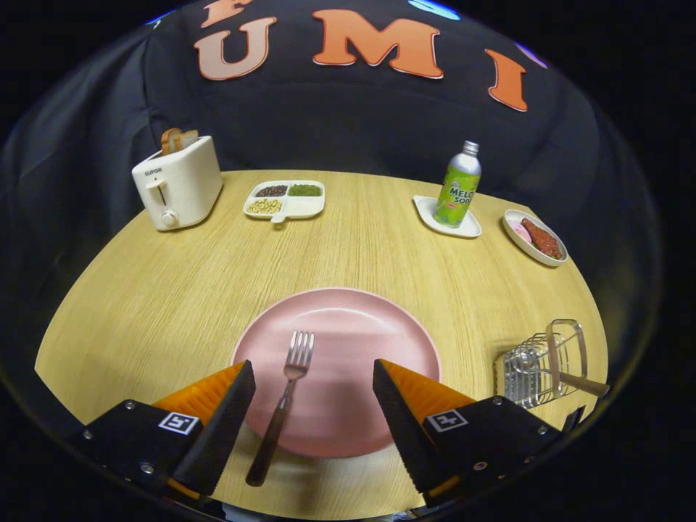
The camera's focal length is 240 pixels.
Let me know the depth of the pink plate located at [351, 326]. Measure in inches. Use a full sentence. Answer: The camera's distance to the pink plate located at [351, 326] comes out to 10.0 inches.
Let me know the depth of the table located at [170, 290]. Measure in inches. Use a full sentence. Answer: The camera's distance to the table located at [170, 290] comes out to 10.3 inches.
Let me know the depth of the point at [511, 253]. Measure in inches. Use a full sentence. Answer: The camera's distance to the point at [511, 253] comes out to 16.1 inches.
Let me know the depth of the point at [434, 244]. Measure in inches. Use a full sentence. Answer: The camera's distance to the point at [434, 244] comes out to 15.8 inches.
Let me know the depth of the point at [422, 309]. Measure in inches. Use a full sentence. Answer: The camera's distance to the point at [422, 309] comes out to 11.5 inches.
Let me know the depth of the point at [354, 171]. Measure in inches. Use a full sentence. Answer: The camera's distance to the point at [354, 171] comes out to 27.4 inches.
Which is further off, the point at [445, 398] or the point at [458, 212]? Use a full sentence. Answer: Between the point at [458, 212] and the point at [445, 398], the one that lies farther from the camera is the point at [458, 212].
